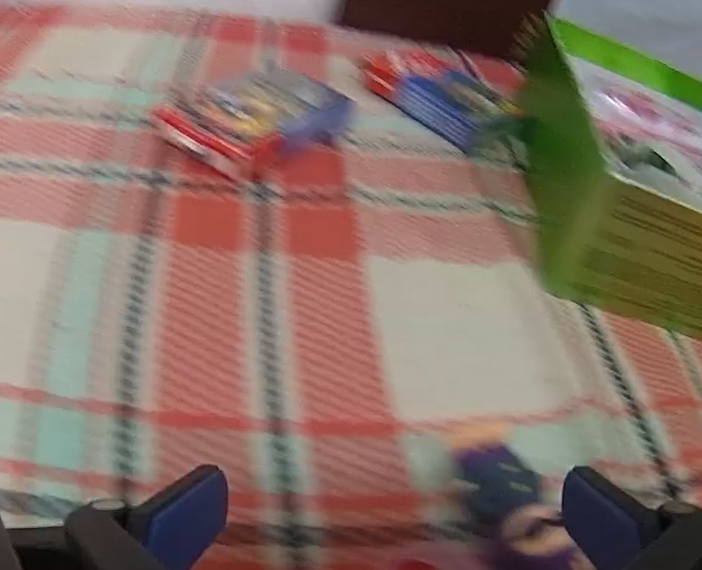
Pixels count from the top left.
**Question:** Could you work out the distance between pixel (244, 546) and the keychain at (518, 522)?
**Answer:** ~0.086 metres

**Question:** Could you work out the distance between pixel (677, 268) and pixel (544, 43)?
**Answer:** ~0.190 metres

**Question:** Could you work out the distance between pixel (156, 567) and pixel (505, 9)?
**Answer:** ~0.487 metres

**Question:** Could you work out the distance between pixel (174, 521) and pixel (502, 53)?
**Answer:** ~0.474 metres

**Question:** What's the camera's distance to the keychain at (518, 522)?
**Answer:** ~0.175 metres

